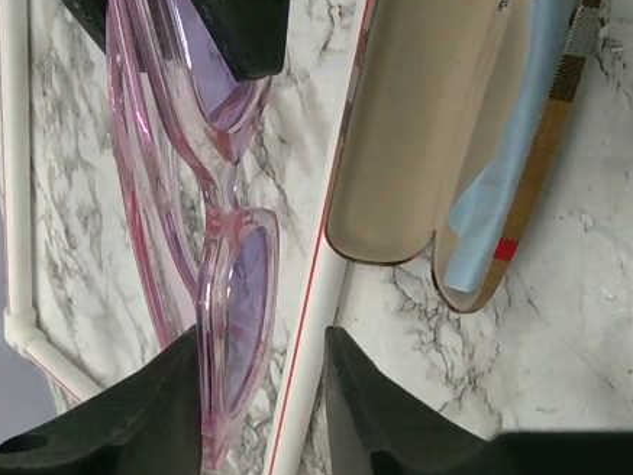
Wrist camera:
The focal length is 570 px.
[request] Work out how far the open brown plaid case located at (396, 102) is from the blue cloth located at (520, 102). Reply in plain English.
[reply] The distance separating the open brown plaid case located at (396, 102) and the blue cloth located at (520, 102) is roughly 65 mm.
[request] Work out how far the sunglasses located at (236, 274) is from the spot at pixel (144, 13). Reply in plain English.
[reply] The distance separating the sunglasses located at (236, 274) and the spot at pixel (144, 13) is roughly 53 mm.
[request] Work out how far the spot at pixel (430, 427) is from the spot at pixel (354, 22). Reply in plain English.
[reply] The distance separating the spot at pixel (430, 427) and the spot at pixel (354, 22) is roughly 252 mm.
[request] Work out how far the spot at pixel (552, 236) is from the spot at pixel (439, 152). Reply in plain English.
[reply] The distance separating the spot at pixel (552, 236) and the spot at pixel (439, 152) is roughly 70 mm.
